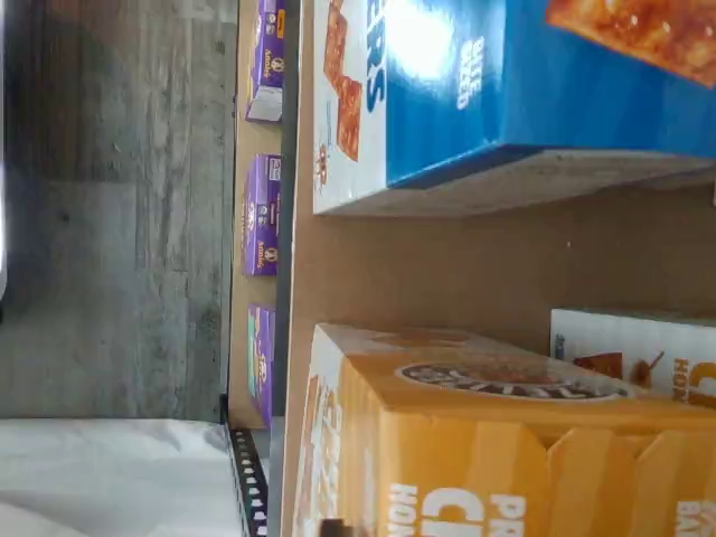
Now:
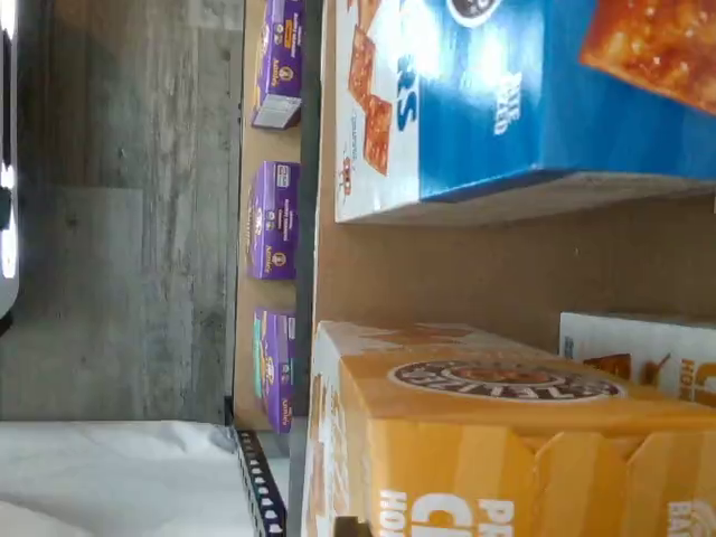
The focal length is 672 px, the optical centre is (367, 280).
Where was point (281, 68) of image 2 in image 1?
[273, 59]
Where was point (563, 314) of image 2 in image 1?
[554, 312]
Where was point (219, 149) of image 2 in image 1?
[214, 143]
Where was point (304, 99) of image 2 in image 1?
[285, 84]
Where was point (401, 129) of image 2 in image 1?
[370, 110]
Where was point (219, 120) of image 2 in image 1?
[214, 114]
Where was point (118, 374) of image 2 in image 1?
[111, 371]
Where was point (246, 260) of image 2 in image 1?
[241, 256]
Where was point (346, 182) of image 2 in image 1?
[322, 171]
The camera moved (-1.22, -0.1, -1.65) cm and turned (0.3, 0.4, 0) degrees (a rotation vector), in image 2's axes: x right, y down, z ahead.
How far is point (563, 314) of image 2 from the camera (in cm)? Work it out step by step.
Match in image 1: (554, 312)
Lens distortion: small
Without the rotation = (554, 312) rotated by (-0.3, -0.4, 0) degrees = (549, 315)
Shift in x = 549 - 563 = -14 px
Pixels from centre = 549 - 367 = 182 px
Depth = (focal length · move right - pixels from centre · move ahead) / shift = (672 · (-1.22) - 182 · (-1.65)) / (-14) = (-819.84 - (-300.3)) / (-14) = -519.54 / (-14) = 37.1 cm
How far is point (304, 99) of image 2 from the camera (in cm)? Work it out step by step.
Match in image 1: (285, 84)
Lens distortion: small
Without the rotation = (285, 84) rotated by (-0.3, -0.4, 0) degrees = (280, 88)
Shift in x = 280 - 304 = -24 px
Pixels from centre = 280 - 367 = -87 px
Depth = (focal length · move right - pixels from centre · move ahead) / shift = (672 · (-1.22) - (-87) · (-1.65)) / (-24) = (-819.84 - 143.55) / (-24) = -963.39 / (-24) = 40.1 cm
